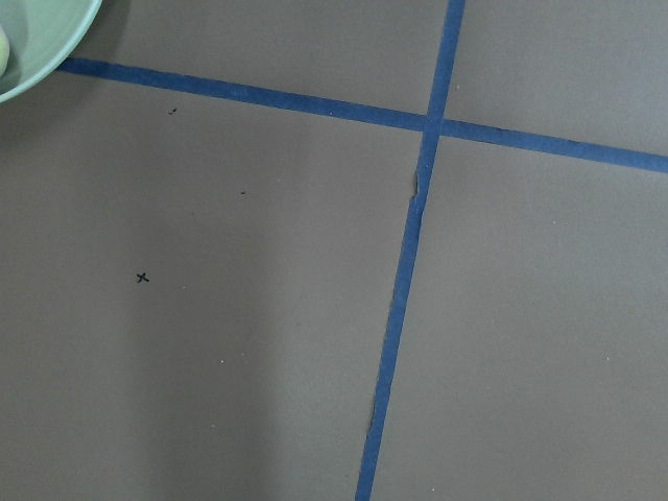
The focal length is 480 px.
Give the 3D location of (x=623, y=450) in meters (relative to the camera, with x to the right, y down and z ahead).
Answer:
(0.197, 0.138, 0.329)

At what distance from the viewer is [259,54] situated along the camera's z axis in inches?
11.53

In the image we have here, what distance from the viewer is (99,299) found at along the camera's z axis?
31.1 centimetres

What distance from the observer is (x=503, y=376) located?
12.64 inches

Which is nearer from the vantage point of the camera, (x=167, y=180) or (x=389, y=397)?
(x=167, y=180)

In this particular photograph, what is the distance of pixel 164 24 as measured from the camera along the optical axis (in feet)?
0.952

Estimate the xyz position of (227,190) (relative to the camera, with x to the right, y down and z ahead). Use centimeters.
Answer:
(-6.8, -3.7, 30.3)

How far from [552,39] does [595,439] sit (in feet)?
0.866

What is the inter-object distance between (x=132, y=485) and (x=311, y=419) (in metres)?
0.132

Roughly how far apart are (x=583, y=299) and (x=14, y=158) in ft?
1.224

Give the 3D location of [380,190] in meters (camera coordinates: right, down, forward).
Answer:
(0.028, -0.037, 0.304)

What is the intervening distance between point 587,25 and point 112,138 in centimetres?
29.9

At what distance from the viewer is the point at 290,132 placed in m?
0.299

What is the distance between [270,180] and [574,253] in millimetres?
200

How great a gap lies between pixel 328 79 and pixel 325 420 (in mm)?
220

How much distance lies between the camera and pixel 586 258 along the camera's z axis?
1.021ft

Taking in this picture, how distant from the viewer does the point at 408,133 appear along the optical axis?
0.300 metres

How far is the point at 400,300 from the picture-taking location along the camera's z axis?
1.029 feet

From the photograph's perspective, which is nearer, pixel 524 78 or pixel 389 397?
pixel 524 78

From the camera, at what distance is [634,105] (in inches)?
11.77

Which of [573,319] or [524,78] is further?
[573,319]
